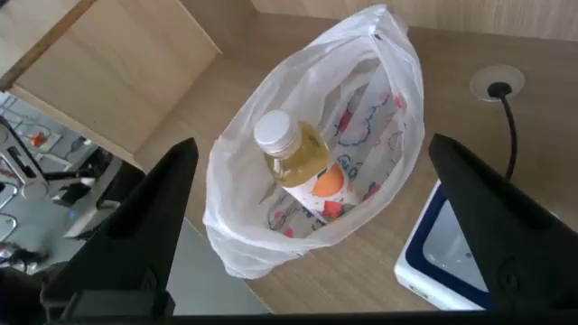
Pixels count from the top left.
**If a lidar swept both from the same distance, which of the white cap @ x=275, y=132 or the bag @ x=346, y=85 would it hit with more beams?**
the bag

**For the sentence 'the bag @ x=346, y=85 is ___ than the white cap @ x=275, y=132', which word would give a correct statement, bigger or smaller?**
bigger

